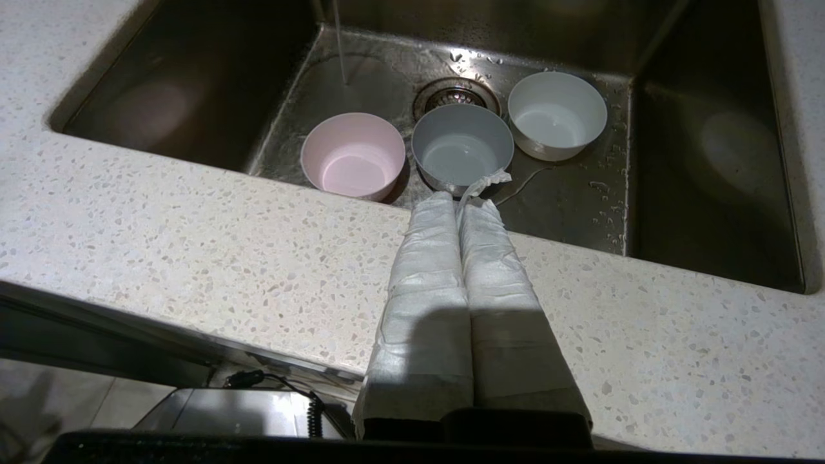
**Ignore everything else; how wide is the white bowl located at <557, 108>? Use inches. Return JSON.**
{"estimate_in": 5}

**Can you tell how far the white bowl located at <557, 108> is from the camera? Use inches. Return JSON.**
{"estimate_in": 21}

